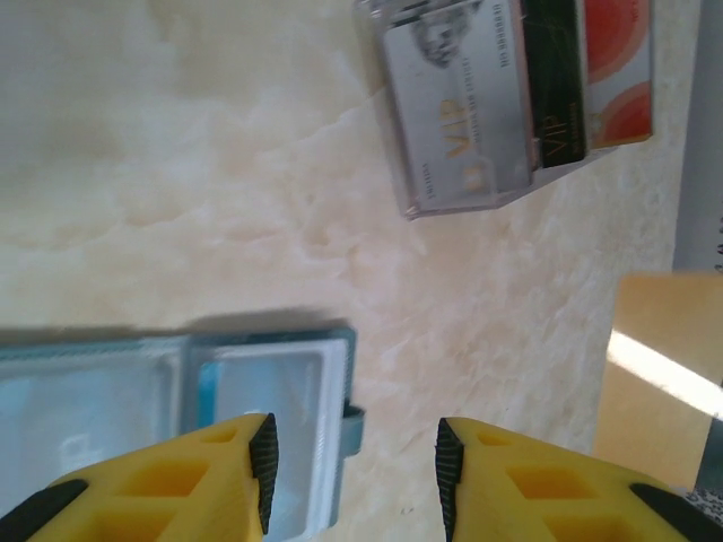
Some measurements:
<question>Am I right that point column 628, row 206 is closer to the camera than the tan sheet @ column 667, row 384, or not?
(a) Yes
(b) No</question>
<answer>b</answer>
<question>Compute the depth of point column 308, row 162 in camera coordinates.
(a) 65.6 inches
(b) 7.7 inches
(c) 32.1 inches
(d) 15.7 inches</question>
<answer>b</answer>
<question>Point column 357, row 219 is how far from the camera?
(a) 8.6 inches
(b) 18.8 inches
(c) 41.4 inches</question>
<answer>a</answer>
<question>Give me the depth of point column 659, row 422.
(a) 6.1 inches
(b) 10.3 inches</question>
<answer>a</answer>
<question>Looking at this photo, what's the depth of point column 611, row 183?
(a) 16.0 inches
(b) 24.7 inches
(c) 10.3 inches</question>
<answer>a</answer>
